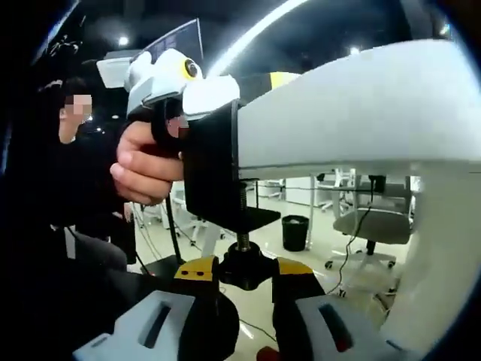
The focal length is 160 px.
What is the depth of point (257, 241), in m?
1.539
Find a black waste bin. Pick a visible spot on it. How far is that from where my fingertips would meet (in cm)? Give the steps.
Where the fingertips would meet: at (260, 246), depth ≈ 12.8 cm
Black waste bin: at (294, 225), depth ≈ 126.2 cm
Forward = object depth - fingertip depth = 126.2 - 12.8 = 113.4 cm
Right of the fingertips ≈ 38.9 cm
Down from the fingertips ≈ 31.6 cm
Total distance = √(forward² + right² + down²) = √(113.4² + 38.9² + 31.6²) = 124.0 cm
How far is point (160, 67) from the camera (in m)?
0.098
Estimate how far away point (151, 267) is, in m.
0.806
